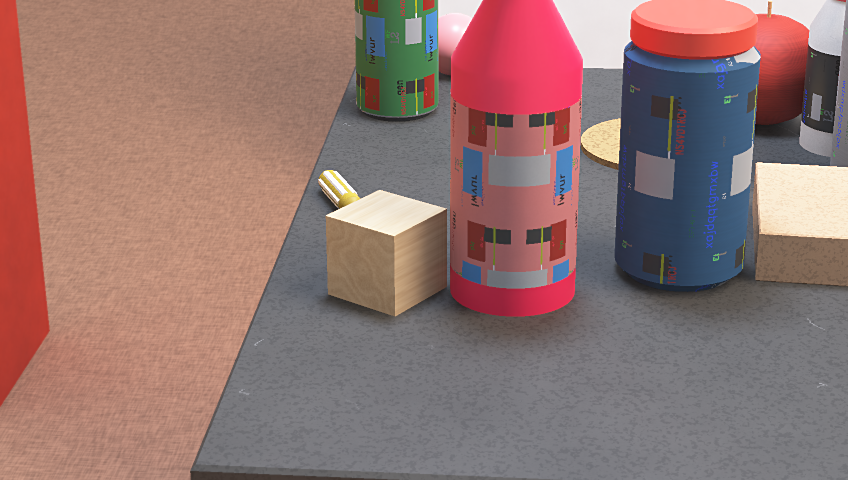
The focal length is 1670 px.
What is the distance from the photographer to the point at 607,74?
1158mm

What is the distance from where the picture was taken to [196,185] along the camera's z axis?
3136 mm

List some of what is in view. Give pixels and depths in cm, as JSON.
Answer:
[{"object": "block", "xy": [386, 252], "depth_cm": 79.9}]

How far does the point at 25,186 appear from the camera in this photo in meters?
2.43

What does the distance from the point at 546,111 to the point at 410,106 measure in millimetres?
301

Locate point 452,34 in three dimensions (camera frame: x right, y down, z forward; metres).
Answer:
(0.019, -0.139, 1.130)

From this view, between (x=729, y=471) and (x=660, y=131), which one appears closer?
(x=729, y=471)

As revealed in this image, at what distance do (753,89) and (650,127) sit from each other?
0.05 metres

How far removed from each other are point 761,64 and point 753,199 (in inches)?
5.12

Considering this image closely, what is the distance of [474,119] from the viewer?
0.78 metres

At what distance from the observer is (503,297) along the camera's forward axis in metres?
0.81

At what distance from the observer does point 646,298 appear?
0.83 m

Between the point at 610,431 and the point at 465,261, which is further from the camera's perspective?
the point at 465,261

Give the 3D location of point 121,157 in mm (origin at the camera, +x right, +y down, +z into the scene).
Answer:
(-592, -161, 3275)

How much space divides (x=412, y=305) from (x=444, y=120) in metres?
0.28

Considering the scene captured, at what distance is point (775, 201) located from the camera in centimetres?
87.2

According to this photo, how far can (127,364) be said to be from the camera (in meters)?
2.48

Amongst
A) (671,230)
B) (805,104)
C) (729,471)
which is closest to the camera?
(729,471)
